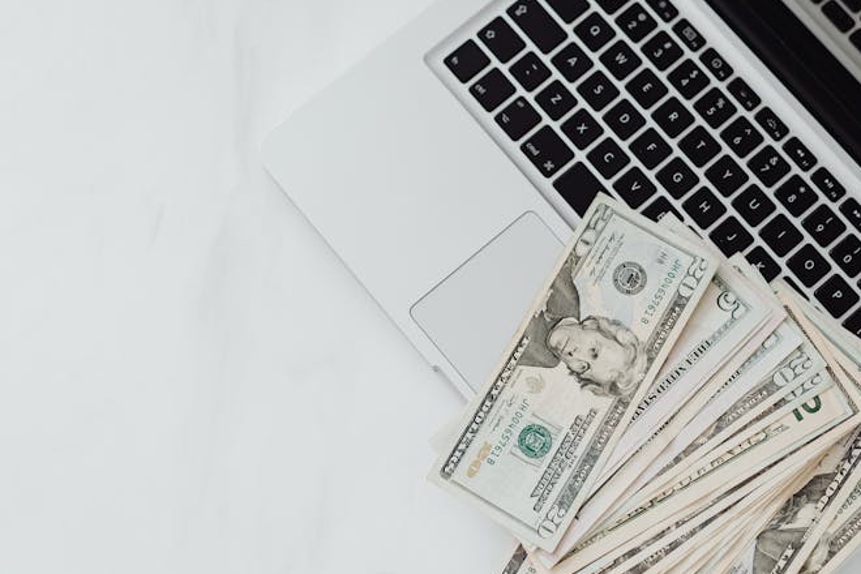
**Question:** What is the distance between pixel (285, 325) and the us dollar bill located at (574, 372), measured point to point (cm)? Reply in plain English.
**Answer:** About 14.6 cm, straight-line.

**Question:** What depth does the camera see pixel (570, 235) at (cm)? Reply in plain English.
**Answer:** Close to 103.2 cm.

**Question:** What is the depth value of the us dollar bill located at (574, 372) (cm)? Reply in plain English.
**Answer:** Around 100.9 cm.

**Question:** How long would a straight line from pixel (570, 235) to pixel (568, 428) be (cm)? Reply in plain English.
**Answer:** Approximately 9.3 cm.

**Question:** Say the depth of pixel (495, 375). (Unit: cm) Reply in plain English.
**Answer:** Roughly 101.1 cm from the viewpoint.

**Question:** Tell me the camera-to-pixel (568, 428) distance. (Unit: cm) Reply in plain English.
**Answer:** I'd say 100.4 cm.

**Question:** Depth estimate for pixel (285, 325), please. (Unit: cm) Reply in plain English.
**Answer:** That's 104.9 cm.

